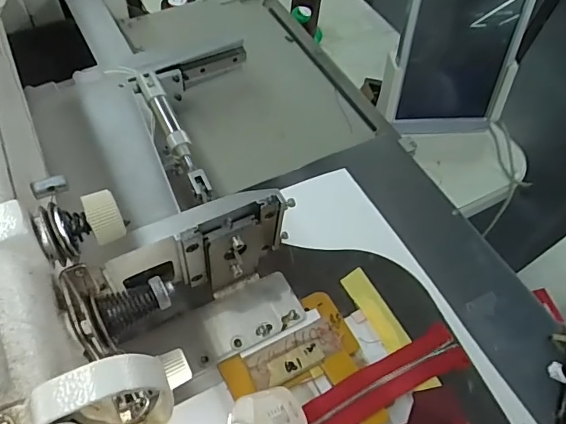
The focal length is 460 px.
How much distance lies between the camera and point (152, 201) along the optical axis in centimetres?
35.8

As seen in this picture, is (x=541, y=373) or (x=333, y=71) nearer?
(x=541, y=373)

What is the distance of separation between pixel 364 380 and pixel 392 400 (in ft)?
0.084

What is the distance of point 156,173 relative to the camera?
0.368m

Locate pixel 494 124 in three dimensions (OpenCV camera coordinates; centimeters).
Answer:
(29.8, -12.5, 68.8)

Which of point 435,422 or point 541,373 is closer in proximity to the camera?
point 435,422

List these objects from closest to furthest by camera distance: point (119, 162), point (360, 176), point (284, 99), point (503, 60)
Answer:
1. point (119, 162)
2. point (360, 176)
3. point (284, 99)
4. point (503, 60)

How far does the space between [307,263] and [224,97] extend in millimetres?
236

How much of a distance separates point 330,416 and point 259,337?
0.082 meters

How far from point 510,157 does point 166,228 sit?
559mm

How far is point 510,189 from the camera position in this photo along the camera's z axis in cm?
70.3

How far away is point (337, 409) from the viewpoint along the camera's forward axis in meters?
0.361

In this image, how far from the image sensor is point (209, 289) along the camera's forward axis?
398 millimetres

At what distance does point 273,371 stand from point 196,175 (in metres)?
0.172

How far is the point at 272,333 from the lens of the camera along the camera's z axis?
38.9 cm

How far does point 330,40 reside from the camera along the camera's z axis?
2.774 ft

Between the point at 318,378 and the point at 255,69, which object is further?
the point at 255,69

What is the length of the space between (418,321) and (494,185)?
1.177ft

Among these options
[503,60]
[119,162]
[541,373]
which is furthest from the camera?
[503,60]

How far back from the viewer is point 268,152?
513 millimetres

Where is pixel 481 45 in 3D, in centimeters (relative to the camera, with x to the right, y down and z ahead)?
(25.1, -21.1, 61.7)

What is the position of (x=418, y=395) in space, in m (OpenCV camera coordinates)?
(0.110, 0.151, 0.386)

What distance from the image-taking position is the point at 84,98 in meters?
0.385
